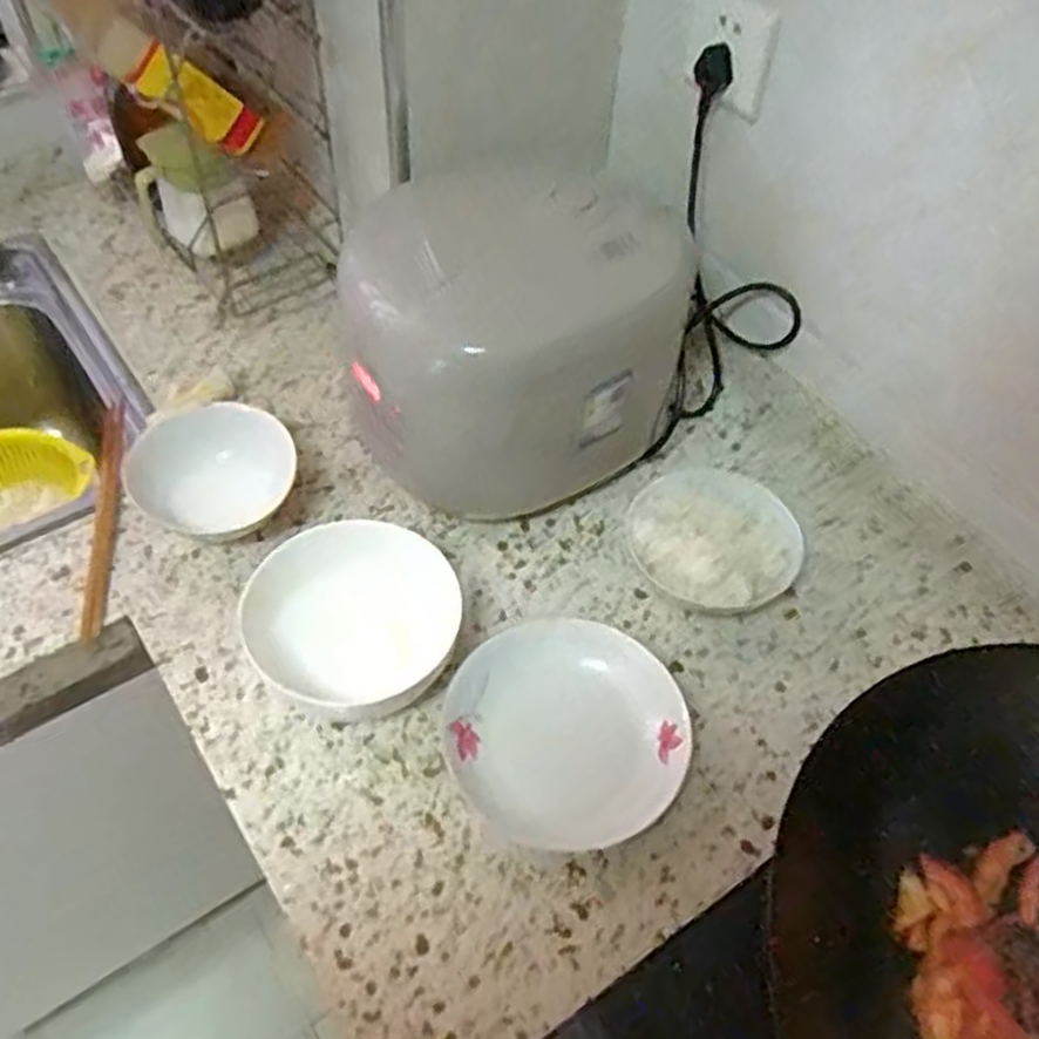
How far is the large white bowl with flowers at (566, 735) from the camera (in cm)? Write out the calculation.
Edge pixels: (443, 735), (693, 735)
Real size ≈ 17.6 cm
Size in the image = 693 - 443 = 250 px
Focal length ≈ 910 px
Distance = focal length * real size / size in the image = 910 * 17.6 / 250 = 64.1 cm
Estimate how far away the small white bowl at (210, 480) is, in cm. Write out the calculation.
Edge pixels: (122, 472), (297, 472)
Real size ≈ 14.6 cm
Size in the image = 297 - 122 = 175 px
Distance = focal length * real size / size in the image = 910 * 14.6 / 175 = 75.9 cm
